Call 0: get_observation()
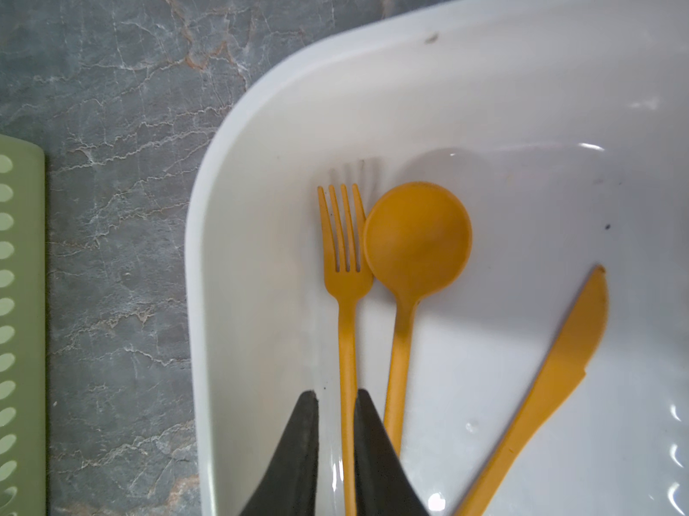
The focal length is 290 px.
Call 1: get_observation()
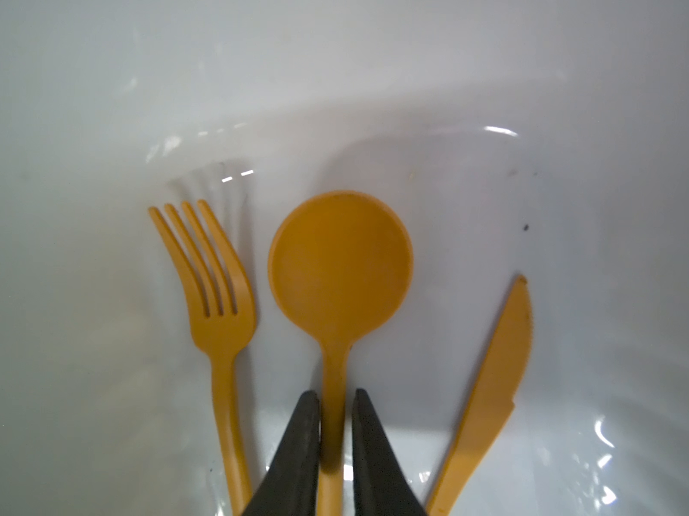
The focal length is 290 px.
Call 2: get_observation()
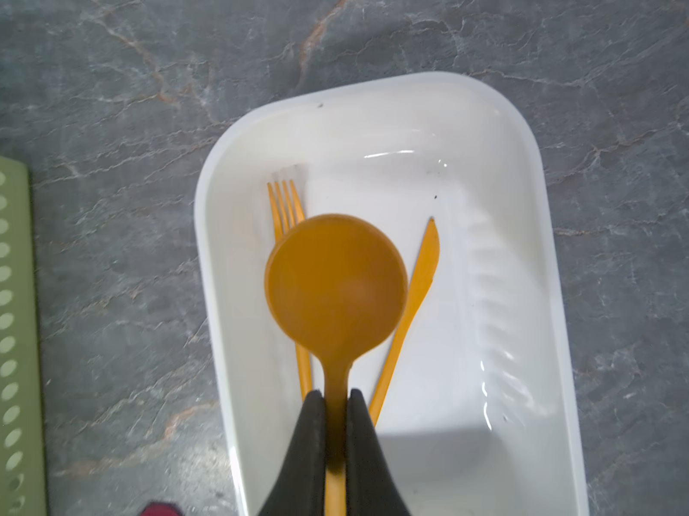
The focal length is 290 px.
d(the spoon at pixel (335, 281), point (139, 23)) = 24.8 cm.
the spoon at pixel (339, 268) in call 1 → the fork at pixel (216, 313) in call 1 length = 4.6 cm.
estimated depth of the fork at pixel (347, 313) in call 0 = 13.2 cm.
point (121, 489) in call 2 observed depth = 21.6 cm.
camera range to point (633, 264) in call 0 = 11.1 cm.
